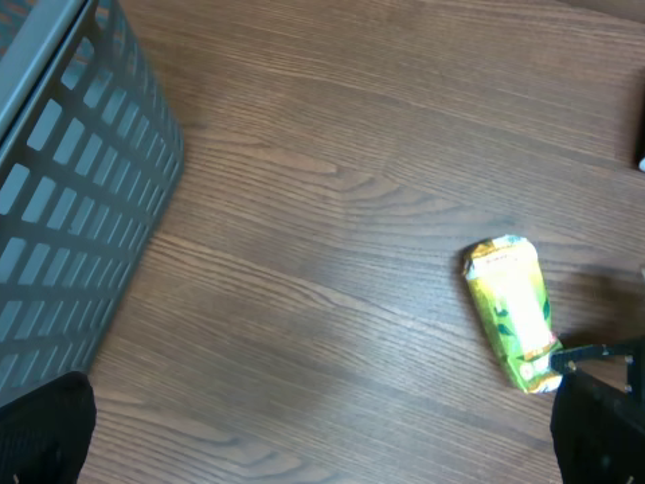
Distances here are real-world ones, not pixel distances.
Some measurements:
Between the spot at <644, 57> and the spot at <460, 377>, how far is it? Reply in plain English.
The straight-line distance between the spot at <460, 377> and the spot at <644, 57> is 39.2 cm.
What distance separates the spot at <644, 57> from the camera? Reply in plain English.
Looking through the camera, the spot at <644, 57> is about 46.8 cm away.
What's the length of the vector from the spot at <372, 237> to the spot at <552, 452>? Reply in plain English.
The 3D distance between the spot at <372, 237> and the spot at <552, 452> comes to 35.8 cm.
